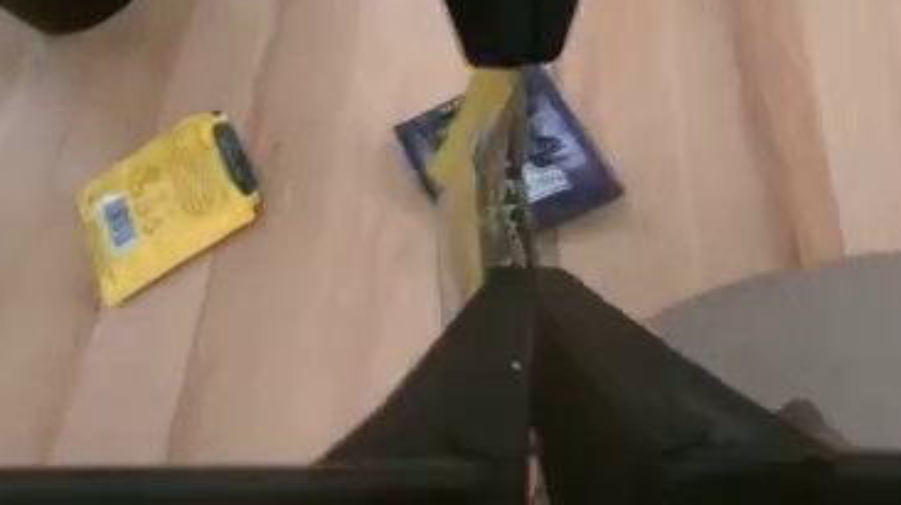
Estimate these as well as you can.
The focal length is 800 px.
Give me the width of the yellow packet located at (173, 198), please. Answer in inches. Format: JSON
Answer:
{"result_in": 2.9}
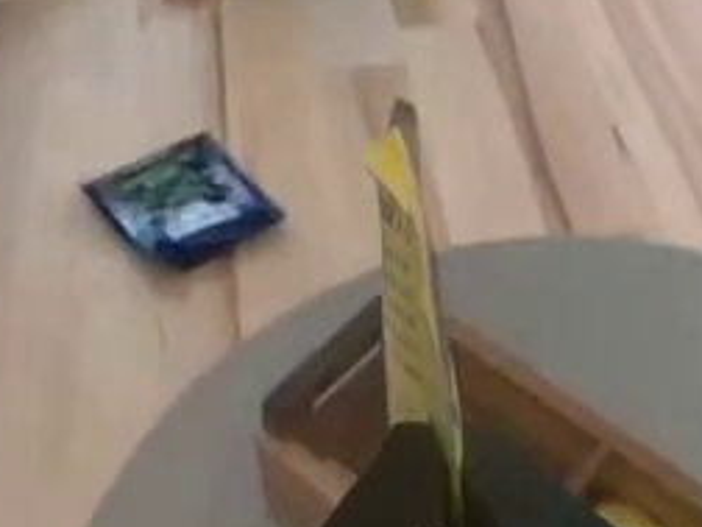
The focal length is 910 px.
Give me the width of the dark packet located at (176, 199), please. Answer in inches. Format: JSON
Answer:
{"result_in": 2.4}
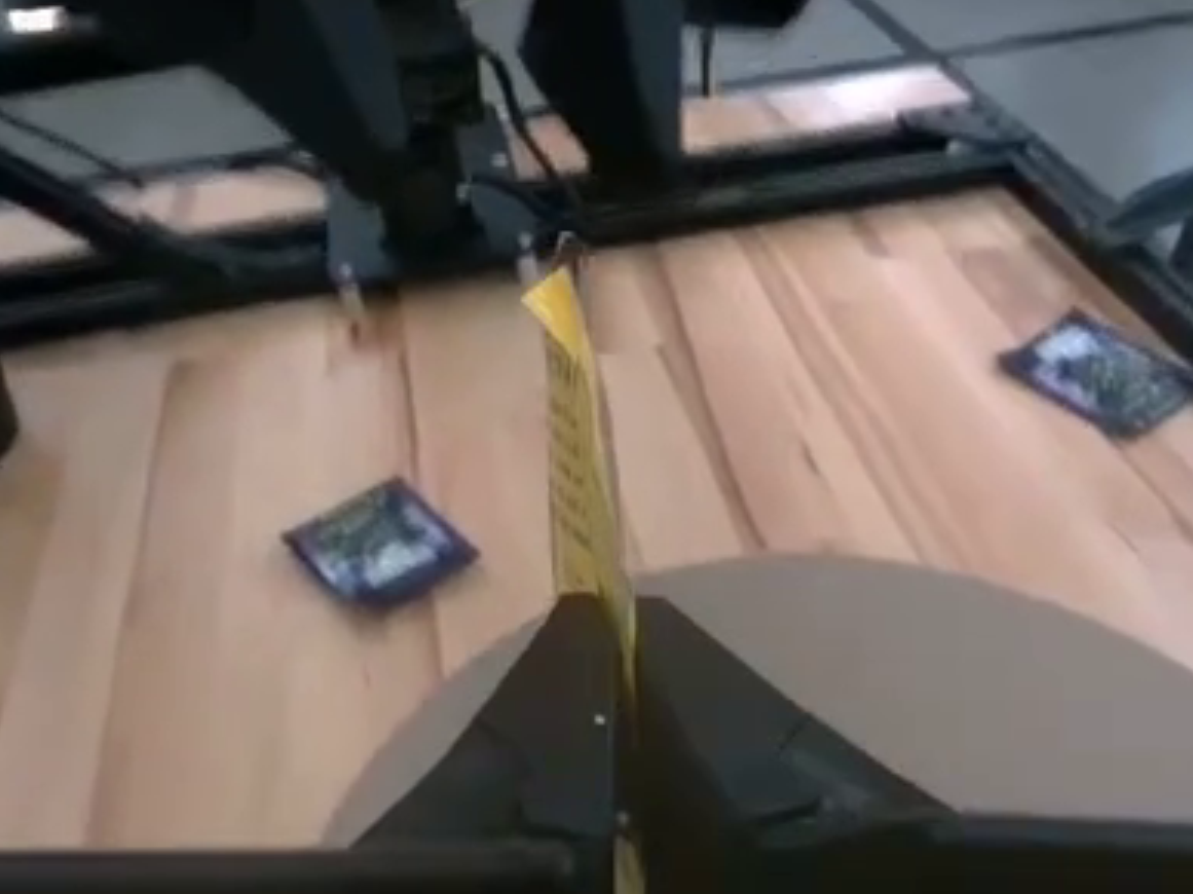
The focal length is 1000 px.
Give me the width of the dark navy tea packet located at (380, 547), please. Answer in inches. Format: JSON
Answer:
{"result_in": 2.3}
